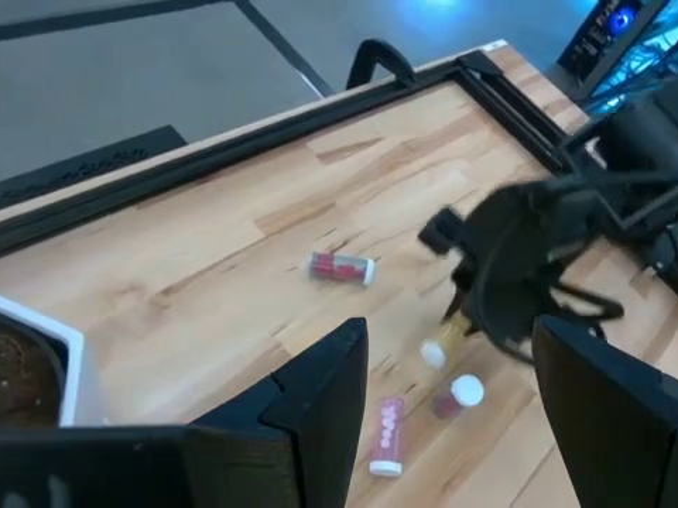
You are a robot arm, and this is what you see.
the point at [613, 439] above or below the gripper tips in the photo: below
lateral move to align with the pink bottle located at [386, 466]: left 1.1 inches
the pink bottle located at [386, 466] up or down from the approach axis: down
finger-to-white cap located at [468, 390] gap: 11.9 inches
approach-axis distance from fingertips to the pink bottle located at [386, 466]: 7.8 inches
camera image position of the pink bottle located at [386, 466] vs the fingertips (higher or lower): lower
